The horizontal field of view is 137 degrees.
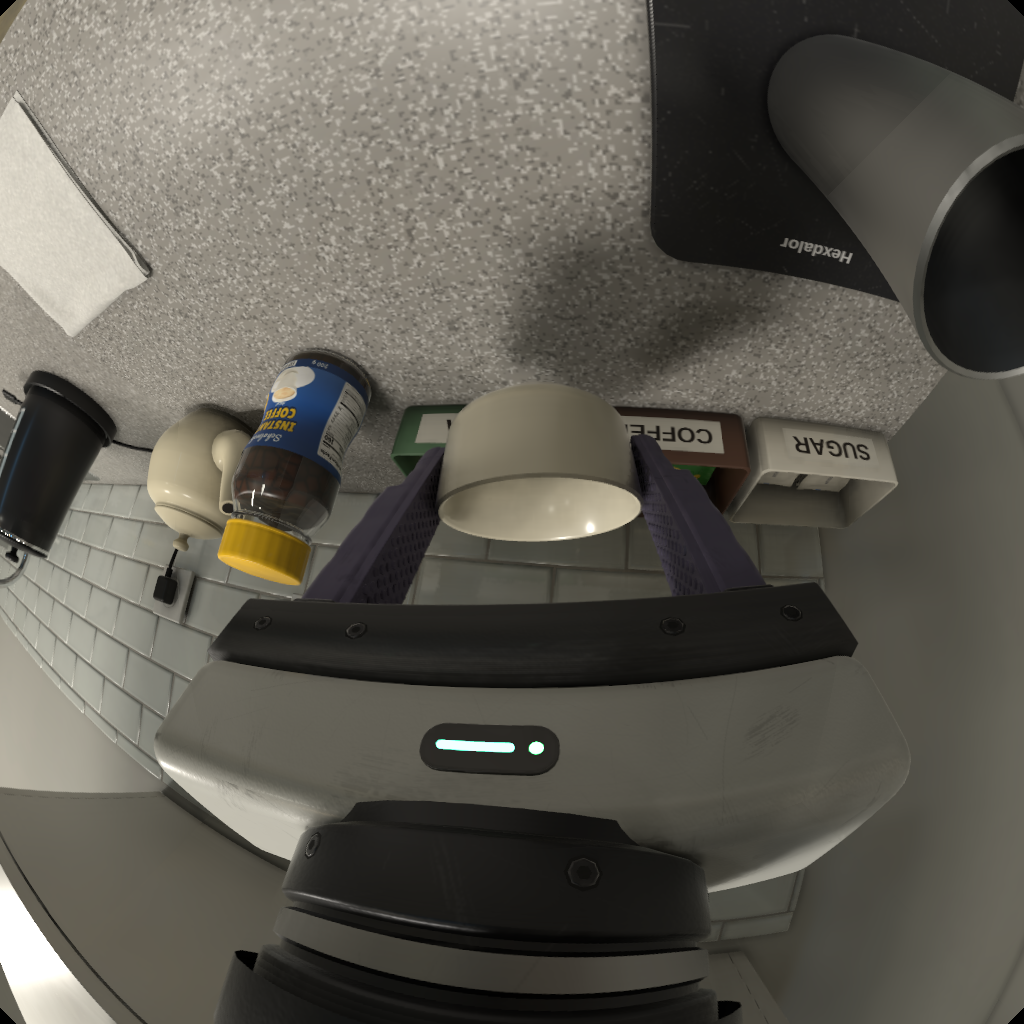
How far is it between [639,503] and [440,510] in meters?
0.08

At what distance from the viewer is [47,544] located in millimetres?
329

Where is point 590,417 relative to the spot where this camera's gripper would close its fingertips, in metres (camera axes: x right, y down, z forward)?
(0.015, -0.011, -0.053)

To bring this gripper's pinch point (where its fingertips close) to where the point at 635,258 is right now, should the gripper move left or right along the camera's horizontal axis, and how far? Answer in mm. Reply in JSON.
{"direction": "right", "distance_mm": 52}

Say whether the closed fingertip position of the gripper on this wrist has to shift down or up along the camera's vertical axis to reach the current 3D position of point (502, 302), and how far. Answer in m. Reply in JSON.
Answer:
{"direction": "up", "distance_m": 0.102}

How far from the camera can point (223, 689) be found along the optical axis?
6.2cm

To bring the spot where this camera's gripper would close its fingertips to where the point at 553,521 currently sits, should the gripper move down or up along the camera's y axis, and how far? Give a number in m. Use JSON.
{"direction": "down", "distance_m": 0.029}

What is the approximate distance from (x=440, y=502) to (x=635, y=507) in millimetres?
81

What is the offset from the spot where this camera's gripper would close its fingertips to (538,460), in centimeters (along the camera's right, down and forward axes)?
(-0.5, 0.7, -6.5)

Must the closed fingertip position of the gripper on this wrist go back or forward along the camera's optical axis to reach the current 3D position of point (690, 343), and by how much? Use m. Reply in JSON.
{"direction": "forward", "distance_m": 0.036}

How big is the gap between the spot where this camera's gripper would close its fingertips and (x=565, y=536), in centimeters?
4.0

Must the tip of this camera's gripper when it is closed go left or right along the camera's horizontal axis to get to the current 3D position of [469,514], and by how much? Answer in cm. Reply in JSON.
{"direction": "left", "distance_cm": 3.4}

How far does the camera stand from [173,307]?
0.24 metres

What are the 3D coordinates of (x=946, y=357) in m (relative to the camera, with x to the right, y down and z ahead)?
(0.109, -0.039, 0.063)

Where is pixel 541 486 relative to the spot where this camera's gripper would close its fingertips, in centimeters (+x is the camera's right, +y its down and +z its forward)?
(0.2, 1.0, 2.0)

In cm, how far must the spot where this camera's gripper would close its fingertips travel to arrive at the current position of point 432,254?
13.4

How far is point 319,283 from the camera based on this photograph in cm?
23.0

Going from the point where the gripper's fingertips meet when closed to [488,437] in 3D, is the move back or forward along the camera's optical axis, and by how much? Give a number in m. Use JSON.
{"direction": "back", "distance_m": 0.055}

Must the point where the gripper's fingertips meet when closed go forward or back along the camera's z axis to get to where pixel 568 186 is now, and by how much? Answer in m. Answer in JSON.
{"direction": "back", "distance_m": 0.045}

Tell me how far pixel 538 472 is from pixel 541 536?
0.278 ft
